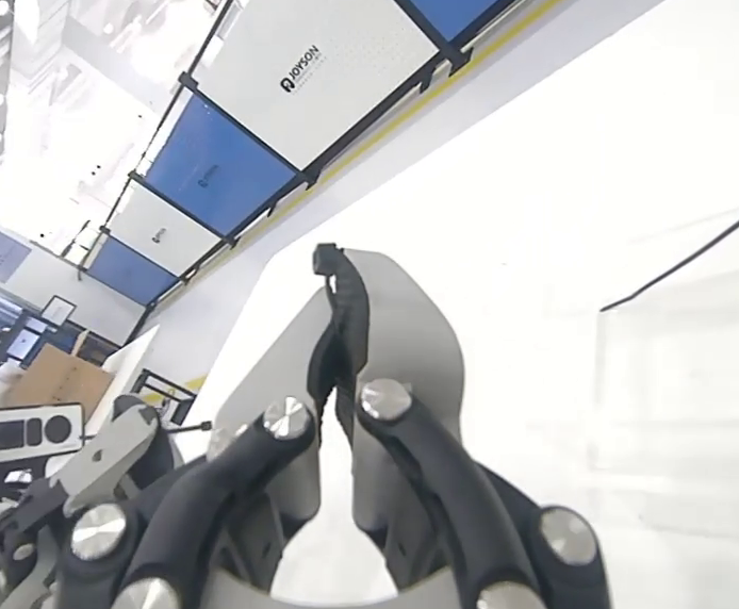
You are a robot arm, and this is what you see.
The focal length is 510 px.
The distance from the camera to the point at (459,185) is 18.3 inches.
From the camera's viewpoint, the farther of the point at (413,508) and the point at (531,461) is the point at (531,461).
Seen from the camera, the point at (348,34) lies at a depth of 92.3 inches.
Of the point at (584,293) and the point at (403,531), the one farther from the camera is the point at (584,293).
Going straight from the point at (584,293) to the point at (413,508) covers 9.5 inches.
